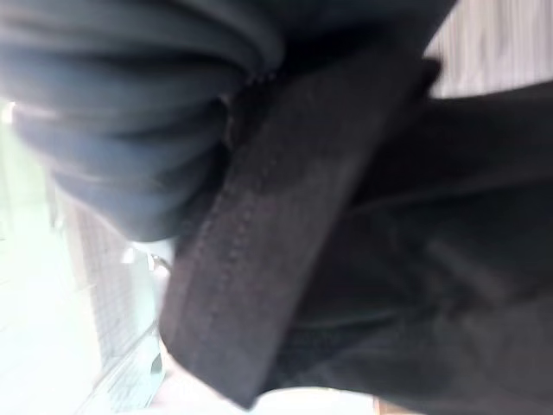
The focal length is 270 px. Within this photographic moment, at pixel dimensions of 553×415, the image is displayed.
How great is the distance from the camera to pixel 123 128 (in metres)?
0.072

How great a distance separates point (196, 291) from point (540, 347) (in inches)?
5.47

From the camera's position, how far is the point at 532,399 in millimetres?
109

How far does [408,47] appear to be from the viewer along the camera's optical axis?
4.31 inches

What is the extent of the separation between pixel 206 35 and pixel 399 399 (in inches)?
6.71

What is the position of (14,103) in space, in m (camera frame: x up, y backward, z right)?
(0.030, -0.069, -0.064)

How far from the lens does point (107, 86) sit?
64mm

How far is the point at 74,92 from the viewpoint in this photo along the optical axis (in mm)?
64

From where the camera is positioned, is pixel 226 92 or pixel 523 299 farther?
pixel 523 299

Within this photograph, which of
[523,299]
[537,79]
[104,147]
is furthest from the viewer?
[537,79]

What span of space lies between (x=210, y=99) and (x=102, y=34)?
1.06 inches

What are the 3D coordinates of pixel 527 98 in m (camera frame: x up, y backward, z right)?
(0.056, -0.124, 0.122)

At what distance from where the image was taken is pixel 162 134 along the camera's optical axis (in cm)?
7.3

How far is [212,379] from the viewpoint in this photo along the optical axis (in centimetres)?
10.2

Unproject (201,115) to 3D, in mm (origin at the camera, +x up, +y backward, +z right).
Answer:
(29, -75, -17)

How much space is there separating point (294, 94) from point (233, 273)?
0.070 m

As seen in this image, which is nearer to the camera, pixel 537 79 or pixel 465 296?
pixel 465 296

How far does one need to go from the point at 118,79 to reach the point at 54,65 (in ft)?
0.040

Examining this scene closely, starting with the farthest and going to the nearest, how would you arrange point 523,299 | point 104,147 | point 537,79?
point 537,79 → point 523,299 → point 104,147

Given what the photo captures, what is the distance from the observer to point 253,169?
105 mm

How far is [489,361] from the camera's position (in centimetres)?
11.7

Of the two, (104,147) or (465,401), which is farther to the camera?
(465,401)

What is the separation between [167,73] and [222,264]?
0.055 metres
